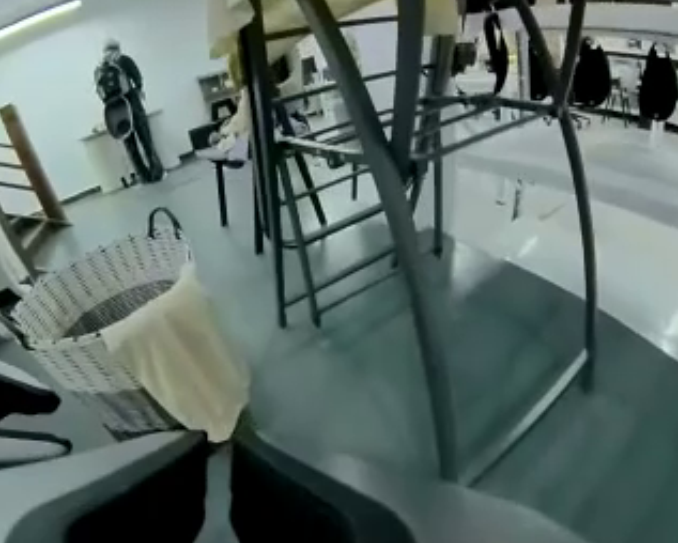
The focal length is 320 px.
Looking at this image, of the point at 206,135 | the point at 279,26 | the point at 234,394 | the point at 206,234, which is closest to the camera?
the point at 279,26

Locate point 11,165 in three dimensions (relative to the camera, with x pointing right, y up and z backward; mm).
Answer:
(-2750, 988, -1783)

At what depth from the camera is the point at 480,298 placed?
95.1 cm

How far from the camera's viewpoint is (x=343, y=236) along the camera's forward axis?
4.427 ft

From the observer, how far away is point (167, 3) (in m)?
2.857

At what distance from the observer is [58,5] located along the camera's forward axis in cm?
188.1

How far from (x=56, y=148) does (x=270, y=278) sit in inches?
146.70

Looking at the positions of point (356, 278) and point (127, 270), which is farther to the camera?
point (356, 278)

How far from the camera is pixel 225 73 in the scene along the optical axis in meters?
3.616

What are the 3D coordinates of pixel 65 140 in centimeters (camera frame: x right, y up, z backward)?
(-311.6, 164.7, -274.6)

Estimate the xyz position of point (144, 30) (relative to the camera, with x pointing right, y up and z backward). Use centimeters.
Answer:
(-208.3, 295.2, -283.6)

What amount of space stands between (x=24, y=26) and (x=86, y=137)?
5.499ft

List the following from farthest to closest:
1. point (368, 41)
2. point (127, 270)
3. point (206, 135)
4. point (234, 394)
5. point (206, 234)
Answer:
point (206, 234) > point (206, 135) > point (368, 41) > point (127, 270) > point (234, 394)

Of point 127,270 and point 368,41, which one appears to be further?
point 368,41

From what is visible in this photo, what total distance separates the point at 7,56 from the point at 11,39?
8.48 inches

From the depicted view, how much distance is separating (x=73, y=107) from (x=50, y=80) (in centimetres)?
45.2

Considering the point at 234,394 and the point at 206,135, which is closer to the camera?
the point at 234,394

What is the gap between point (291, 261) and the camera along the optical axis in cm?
122.4

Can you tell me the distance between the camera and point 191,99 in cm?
349.4

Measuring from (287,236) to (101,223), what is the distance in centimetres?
173.9

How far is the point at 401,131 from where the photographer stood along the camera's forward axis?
0.969ft

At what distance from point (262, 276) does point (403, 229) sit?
35.19 inches

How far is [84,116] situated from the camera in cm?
279.3
